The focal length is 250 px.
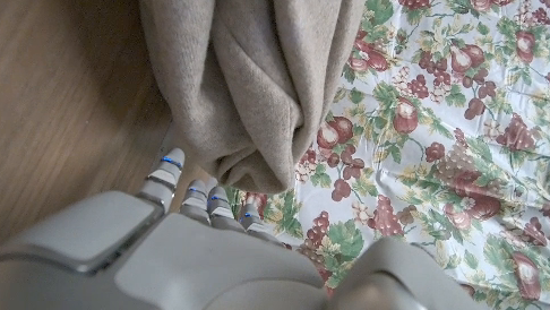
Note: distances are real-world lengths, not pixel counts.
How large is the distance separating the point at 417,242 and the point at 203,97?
0.559 meters

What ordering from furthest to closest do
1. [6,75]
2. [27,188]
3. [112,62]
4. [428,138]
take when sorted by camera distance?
[428,138]
[112,62]
[27,188]
[6,75]

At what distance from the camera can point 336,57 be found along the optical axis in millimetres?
250

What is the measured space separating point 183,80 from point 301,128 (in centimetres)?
10.5

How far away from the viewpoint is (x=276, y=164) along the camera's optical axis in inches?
8.57

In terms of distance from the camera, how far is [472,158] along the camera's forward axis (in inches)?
22.73

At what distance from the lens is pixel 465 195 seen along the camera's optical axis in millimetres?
585

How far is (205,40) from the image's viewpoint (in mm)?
142

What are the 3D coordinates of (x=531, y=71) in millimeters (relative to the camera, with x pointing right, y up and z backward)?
(672, 200, -661)

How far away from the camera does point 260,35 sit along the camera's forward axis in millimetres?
155

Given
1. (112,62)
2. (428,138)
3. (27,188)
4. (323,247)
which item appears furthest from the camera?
(428,138)

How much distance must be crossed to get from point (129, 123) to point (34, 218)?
0.291ft

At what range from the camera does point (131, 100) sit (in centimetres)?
20.8

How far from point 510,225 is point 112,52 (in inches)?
31.68

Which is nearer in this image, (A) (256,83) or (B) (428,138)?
(A) (256,83)

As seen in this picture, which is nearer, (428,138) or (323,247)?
(323,247)

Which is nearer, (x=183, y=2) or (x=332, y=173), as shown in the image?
(x=183, y=2)

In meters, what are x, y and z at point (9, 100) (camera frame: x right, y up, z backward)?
(-0.125, 0.024, -0.120)

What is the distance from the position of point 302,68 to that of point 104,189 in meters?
0.182

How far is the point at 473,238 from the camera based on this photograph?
0.563 meters

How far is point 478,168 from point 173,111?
67.3 centimetres

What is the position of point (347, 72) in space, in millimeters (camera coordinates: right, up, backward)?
(176, 181, -610)

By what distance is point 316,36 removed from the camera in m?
0.199
